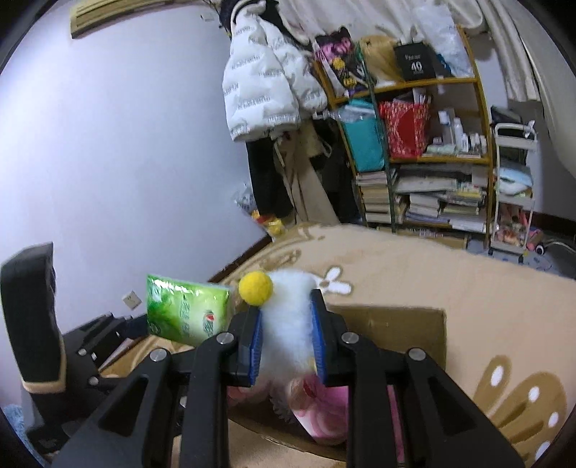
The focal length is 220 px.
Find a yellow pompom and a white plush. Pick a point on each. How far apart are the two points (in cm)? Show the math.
Yellow pompom: pixel (256, 288), depth: about 10.7 cm
White plush: pixel (288, 324), depth: about 10.7 cm
Difference in the image plane: about 2.5 cm
Depth difference = 10.7 - 10.7 = 0.0 cm
Total distance = sqrt(difference in the image plane^2 + depth difference^2) = sqrt(2.5^2 + 0.0^2) = 2.5 cm
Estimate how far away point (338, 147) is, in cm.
109.2
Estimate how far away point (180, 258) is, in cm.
114.9
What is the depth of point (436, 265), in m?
0.330
